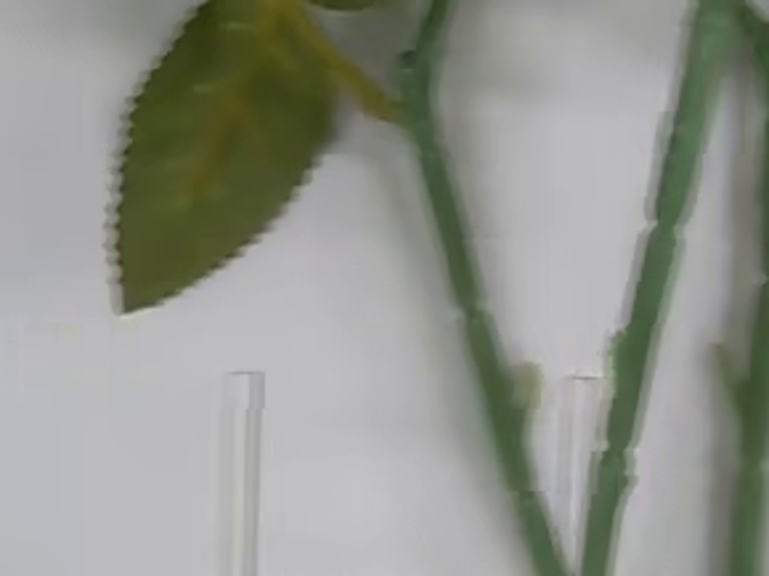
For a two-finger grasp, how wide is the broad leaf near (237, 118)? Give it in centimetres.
around 3 centimeters
